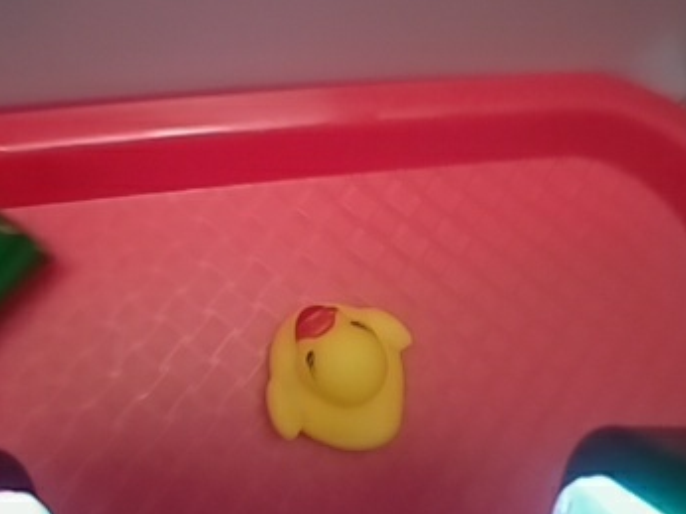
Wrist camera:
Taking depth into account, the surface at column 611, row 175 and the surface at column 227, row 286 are 4.9 in apart.
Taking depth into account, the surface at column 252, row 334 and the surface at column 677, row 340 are 5.0 in apart.
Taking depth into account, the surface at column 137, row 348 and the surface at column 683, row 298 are 6.4 in apart.
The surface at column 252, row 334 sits 6.8 in from the camera.
